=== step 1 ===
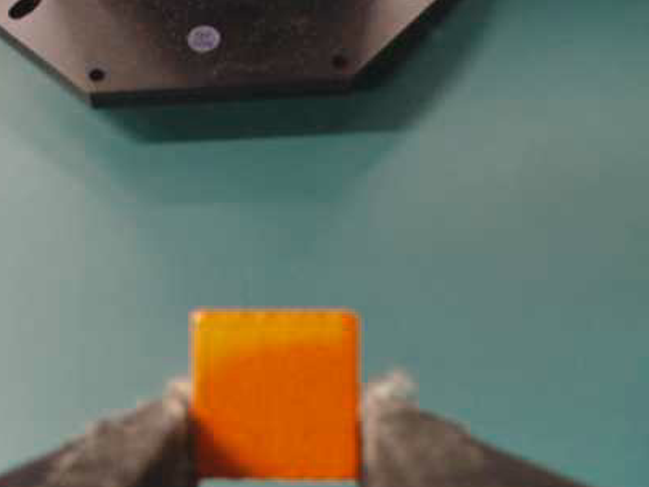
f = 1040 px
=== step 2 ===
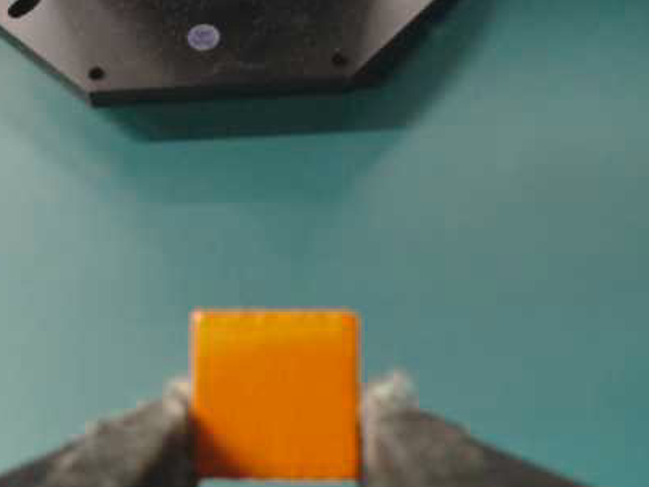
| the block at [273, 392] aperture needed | 2.3 cm. |
